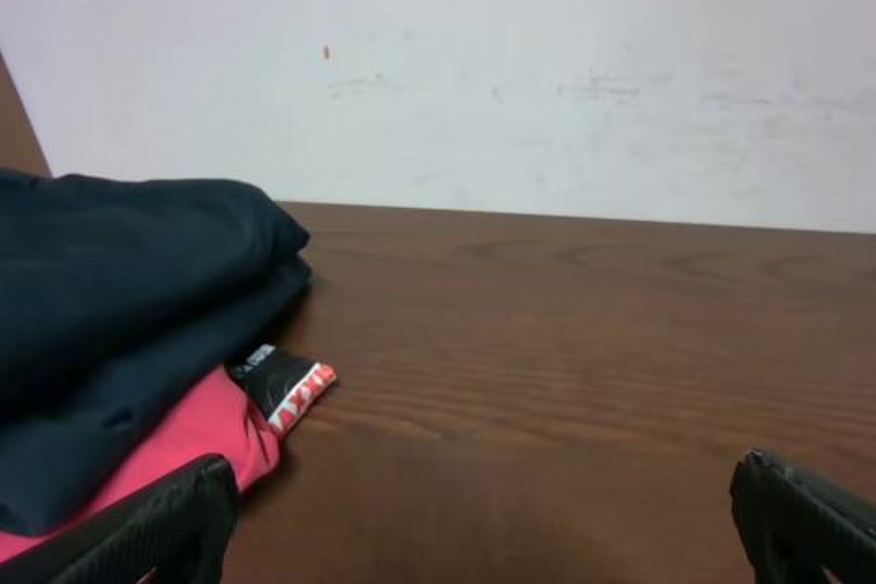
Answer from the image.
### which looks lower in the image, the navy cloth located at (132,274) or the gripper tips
the gripper tips

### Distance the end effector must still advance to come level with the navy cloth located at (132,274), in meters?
0.16m

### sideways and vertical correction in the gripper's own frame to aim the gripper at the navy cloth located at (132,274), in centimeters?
17cm to the left; 3cm down

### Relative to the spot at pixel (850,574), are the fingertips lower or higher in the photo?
higher

